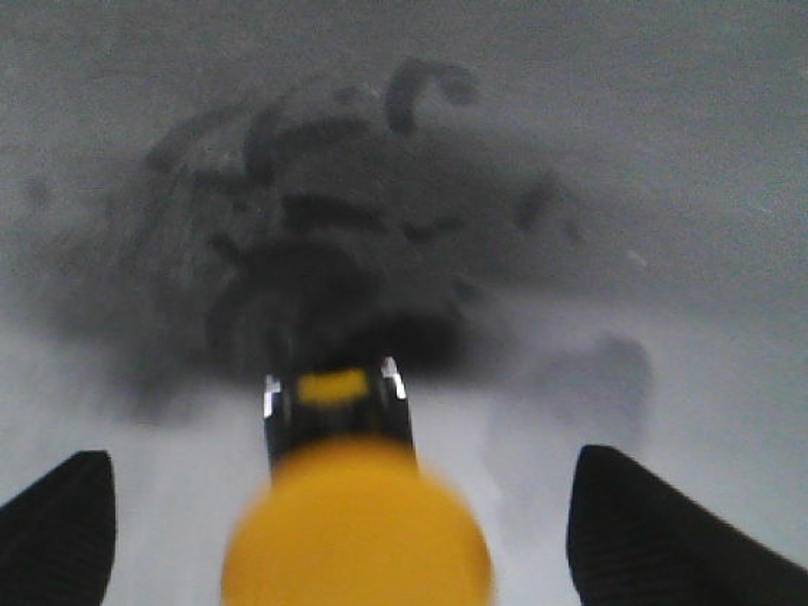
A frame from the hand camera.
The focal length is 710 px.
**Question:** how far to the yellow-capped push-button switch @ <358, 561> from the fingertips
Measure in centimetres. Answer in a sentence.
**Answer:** Measured from the fingertips, the yellow-capped push-button switch @ <358, 561> is 1.7 cm away.

